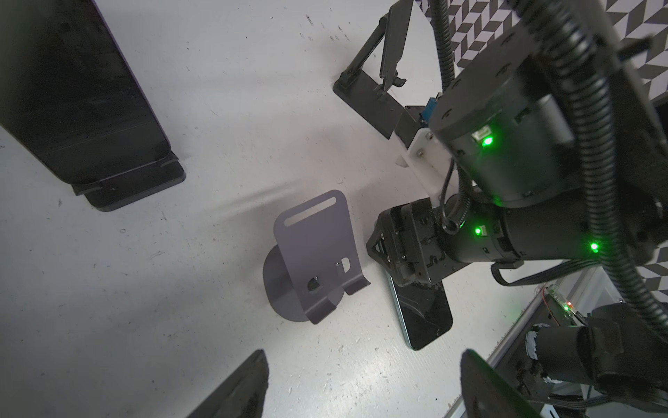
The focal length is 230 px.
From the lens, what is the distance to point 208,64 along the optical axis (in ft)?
0.928

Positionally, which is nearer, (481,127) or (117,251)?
(481,127)

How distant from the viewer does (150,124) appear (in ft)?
0.615

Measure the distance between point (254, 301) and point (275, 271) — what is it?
0.032m

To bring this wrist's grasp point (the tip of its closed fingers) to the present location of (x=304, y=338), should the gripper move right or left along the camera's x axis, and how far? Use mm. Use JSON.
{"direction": "left", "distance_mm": 52}

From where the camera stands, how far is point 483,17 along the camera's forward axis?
50.6cm

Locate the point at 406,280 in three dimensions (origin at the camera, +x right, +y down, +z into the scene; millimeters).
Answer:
(42, 44, 210)

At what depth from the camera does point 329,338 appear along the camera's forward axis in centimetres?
23.6

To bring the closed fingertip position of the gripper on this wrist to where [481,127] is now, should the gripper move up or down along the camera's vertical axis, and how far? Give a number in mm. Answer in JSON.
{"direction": "up", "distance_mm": 92}

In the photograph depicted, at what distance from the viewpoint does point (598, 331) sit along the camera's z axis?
10.53 inches

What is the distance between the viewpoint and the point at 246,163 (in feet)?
0.857

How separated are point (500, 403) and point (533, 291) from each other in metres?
0.397

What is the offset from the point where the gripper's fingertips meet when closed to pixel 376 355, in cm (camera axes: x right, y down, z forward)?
(1.9, 7.5, 15.5)

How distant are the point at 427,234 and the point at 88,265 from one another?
0.271 meters

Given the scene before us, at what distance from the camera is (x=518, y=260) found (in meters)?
0.158

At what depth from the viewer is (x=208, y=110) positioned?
26.3 centimetres

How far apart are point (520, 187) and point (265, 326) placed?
0.221 metres

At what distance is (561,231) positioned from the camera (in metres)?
0.127

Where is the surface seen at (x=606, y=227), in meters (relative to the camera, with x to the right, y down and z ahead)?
(0.112, -0.001, 0.106)

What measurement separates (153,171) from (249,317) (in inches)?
5.90

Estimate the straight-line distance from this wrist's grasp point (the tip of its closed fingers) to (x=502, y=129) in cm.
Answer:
11.0

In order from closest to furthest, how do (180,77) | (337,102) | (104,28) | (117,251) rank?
(104,28) < (117,251) < (180,77) < (337,102)

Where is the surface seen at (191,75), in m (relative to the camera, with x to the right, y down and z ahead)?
(-0.192, -0.164, 0.269)

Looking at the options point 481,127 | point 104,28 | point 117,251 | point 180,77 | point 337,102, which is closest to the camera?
point 481,127

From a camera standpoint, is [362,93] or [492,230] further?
[362,93]

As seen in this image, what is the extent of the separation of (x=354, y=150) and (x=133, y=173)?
0.235 metres

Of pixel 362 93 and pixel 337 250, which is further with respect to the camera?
pixel 362 93
